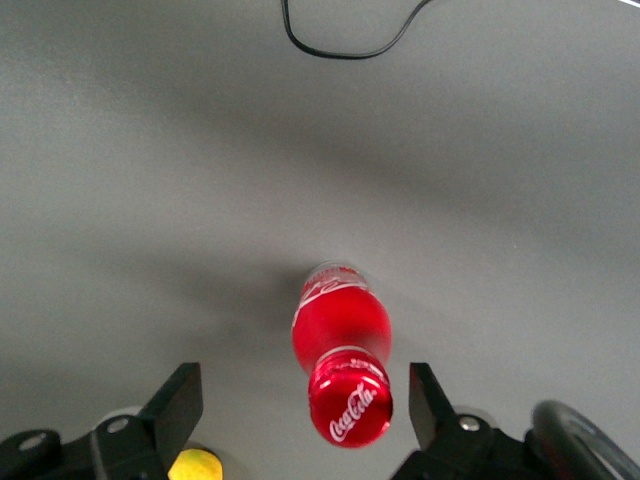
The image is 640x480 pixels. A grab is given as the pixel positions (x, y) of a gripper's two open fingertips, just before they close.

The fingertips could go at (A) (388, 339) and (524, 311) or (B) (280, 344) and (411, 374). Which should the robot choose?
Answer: B

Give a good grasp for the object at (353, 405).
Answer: [[279, 383], [406, 355]]

